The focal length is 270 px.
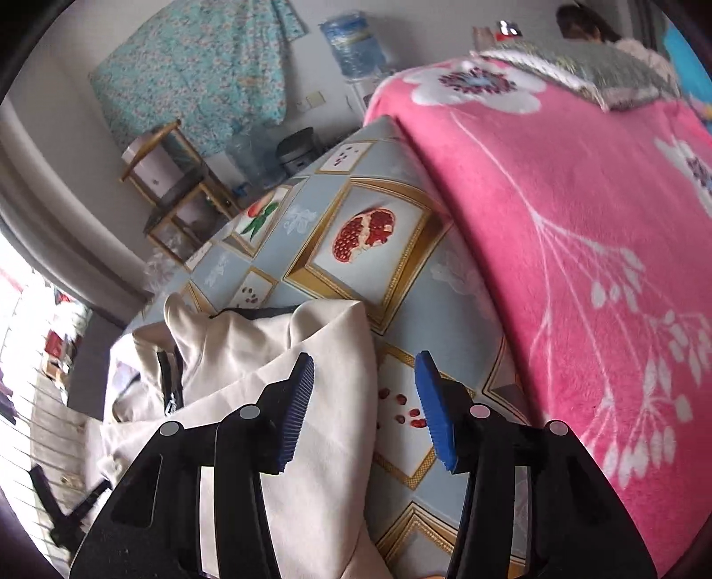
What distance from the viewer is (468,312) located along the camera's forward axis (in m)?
0.145

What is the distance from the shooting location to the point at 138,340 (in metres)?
0.255

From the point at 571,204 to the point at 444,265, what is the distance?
100 mm

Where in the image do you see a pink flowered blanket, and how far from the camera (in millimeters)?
[556,223], 134 millimeters

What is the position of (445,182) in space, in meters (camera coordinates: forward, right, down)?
(0.208, 0.069, -0.092)

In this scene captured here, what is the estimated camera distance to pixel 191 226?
144.1 cm

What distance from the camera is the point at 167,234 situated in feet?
4.176

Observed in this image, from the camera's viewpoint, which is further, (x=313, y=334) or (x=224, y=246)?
(x=224, y=246)

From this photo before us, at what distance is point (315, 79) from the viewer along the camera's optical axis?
4.001 feet

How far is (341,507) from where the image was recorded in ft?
0.350

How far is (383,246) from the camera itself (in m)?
0.184

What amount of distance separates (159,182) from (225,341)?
161.2 centimetres

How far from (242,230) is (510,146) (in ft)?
0.990

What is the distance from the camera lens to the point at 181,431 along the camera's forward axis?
0.198 ft

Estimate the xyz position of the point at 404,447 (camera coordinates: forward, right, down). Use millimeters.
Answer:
(120, 21, 78)

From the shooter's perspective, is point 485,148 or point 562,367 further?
point 485,148

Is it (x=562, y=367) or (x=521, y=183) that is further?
(x=521, y=183)

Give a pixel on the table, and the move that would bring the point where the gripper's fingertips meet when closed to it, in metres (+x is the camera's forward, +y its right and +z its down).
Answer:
[401, 446], offset (-0.008, 0.018, 0.041)

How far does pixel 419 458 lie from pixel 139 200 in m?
1.942
